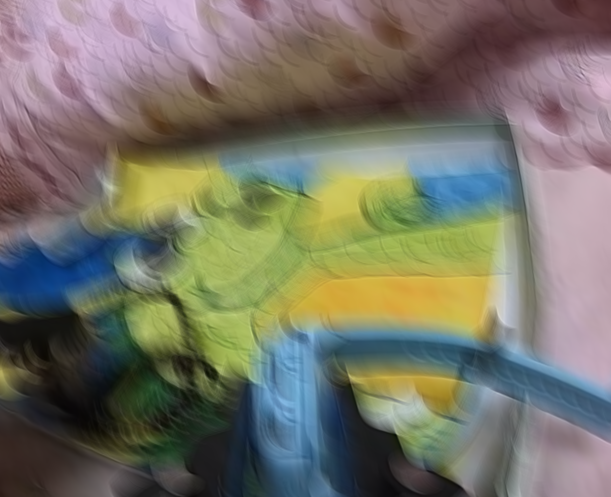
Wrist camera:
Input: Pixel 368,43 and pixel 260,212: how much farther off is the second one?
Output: Close to 2.1 in.
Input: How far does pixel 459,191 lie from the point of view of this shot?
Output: 10.6 in or so.
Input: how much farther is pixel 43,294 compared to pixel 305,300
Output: Pixel 43,294 is farther by 3.2 in.
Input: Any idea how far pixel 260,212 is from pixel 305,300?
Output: Close to 4.0 in.
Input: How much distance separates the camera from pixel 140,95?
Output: Looks like 12.6 in.
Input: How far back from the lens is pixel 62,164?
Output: Its depth is about 15.5 in.
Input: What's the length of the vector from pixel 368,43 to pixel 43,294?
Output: 11.9 in or so.
